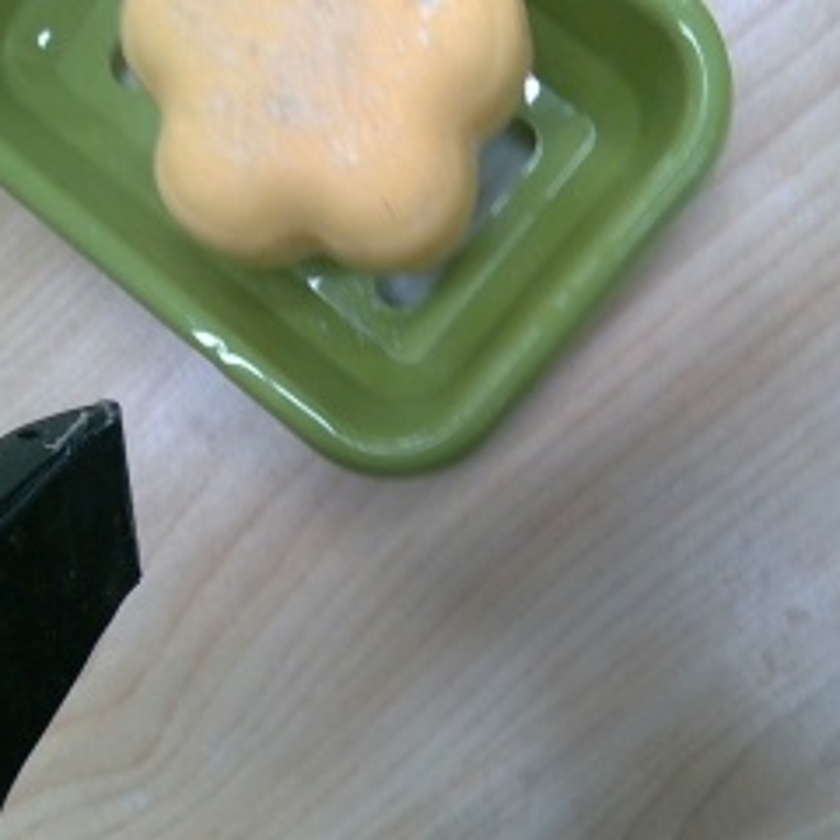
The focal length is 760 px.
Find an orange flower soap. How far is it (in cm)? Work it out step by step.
Position in the image: (337, 99)
Edge pixels: (162, 134), (488, 134)
Size in pixels = 488 - 162 = 326 px
Physical size ≈ 5.2 cm
Depth = focal length * physical size / size in pixels = 760 * 5.2 / 326 = 12.1 cm
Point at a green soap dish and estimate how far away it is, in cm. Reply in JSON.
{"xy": [386, 362], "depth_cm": 14.9}
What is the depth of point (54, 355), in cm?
17.3
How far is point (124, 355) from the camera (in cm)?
17.0
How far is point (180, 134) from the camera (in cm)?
11.9
